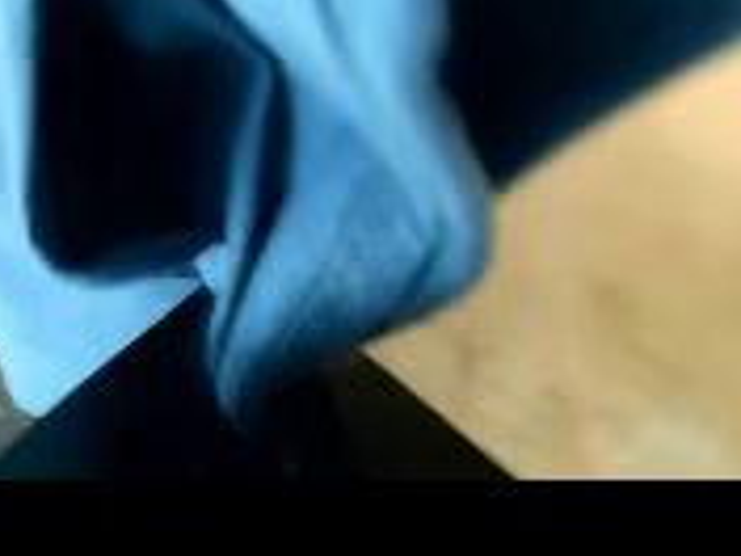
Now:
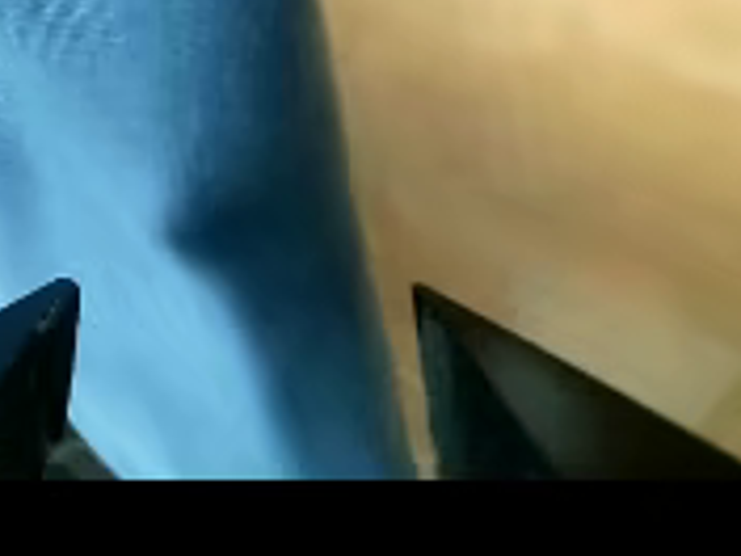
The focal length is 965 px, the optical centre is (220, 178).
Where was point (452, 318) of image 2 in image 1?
on the gripper
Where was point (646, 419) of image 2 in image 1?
on the gripper
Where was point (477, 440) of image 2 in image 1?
on the gripper
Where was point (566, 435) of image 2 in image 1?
on the gripper
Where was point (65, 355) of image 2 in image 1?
on the gripper
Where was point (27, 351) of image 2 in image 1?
on the gripper
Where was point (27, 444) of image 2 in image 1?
on the gripper
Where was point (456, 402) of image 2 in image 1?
on the gripper
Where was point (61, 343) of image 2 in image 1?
on the gripper
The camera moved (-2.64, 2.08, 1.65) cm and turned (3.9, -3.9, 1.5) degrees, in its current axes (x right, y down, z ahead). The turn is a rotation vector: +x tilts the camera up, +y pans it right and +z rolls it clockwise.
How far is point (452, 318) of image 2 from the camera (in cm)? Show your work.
Same point in image 1: it moves with the camera, so can't triangulate
Estimated depth ~ 14.6 cm
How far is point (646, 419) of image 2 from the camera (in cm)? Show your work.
Same point in image 1: it moves with the camera, so can't triangulate
Estimated depth ~ 11.3 cm
